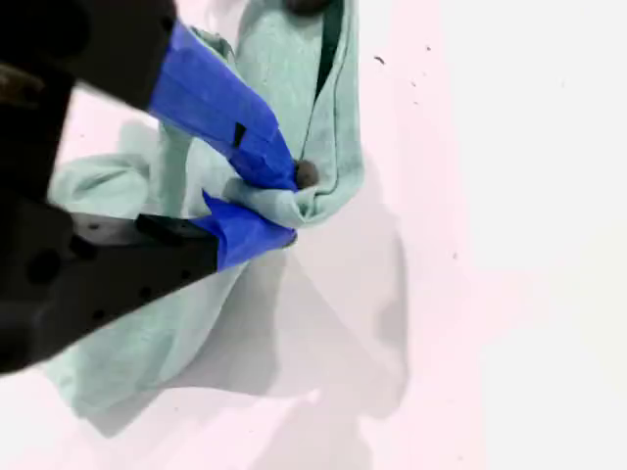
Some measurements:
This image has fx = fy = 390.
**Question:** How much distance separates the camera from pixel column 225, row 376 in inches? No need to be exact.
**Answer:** 9

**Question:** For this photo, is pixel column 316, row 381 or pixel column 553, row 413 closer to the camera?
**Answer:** pixel column 553, row 413

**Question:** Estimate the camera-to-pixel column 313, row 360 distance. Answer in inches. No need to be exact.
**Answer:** 8

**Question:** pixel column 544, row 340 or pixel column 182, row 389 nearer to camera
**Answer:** pixel column 544, row 340

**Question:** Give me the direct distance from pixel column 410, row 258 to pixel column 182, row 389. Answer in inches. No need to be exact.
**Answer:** 6

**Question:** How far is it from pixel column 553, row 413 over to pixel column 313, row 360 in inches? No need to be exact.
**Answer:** 5

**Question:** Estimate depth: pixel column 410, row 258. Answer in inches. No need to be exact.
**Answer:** 8

